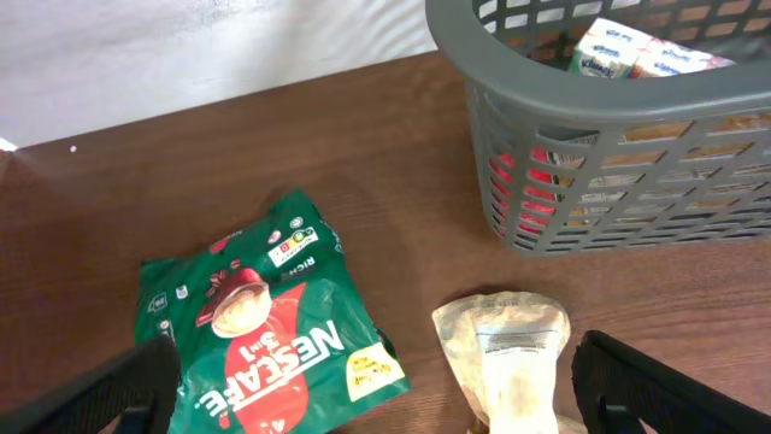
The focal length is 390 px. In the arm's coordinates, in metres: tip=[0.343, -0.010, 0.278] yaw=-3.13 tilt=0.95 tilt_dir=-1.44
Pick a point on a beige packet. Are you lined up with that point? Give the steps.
Beige packet: pixel (504, 329)
Going straight down, the gripper lands at: (439, 405)
Gap right in the picture ≈ 0.059 m
Gap up in the picture ≈ 0.055 m
Picture right, in the arm's axes = (cos(yaw), sin(yaw)) = (cos(-3.13), sin(-3.13)) = (-1.000, -0.012)
Picture up, in the arm's axes = (-sin(yaw), cos(yaw)) = (0.012, -1.000)
Move = gap right × picture right + gap up × picture up = 0.059 × (-1.000, -0.012) + 0.055 × (0.012, -1.000) = (-0.058, -0.056) m
New position = tip + move = (0.343, -0.010) + (-0.058, -0.056) = (0.285, -0.066) m
Length of the move = √((-0.058)² + (-0.056)²) = 0.081 m
Lined up (within 0.02 m)? 0.081 ≥ 0.02, so no
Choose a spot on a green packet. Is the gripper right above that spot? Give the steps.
Green packet: pixel (290, 365)
Going straight down, the gripper lands at: (439, 405)
Gap right in the picture ≈ -0.124 m
Gap up in the picture ≈ 0.028 m
Picture right, in the arm's axes = (cos(yaw), sin(yaw)) = (cos(-3.13), sin(-3.13)) = (-1.000, -0.012)
Picture up, in the arm's axes = (-sin(yaw), cos(yaw)) = (0.012, -1.000)
Move = gap right × picture right + gap up × picture up = -0.124 × (-1.000, -0.012) + 0.028 × (0.012, -1.000) = (0.124, -0.027) m
New position = tip + move = (0.343, -0.010) + (0.124, -0.027) = (0.467, -0.037) m
Length of the move = √(0.124² + (-0.027)²) = 0.127 m
Lined up (within 0.02 m)? 0.127 ≥ 0.02, so no
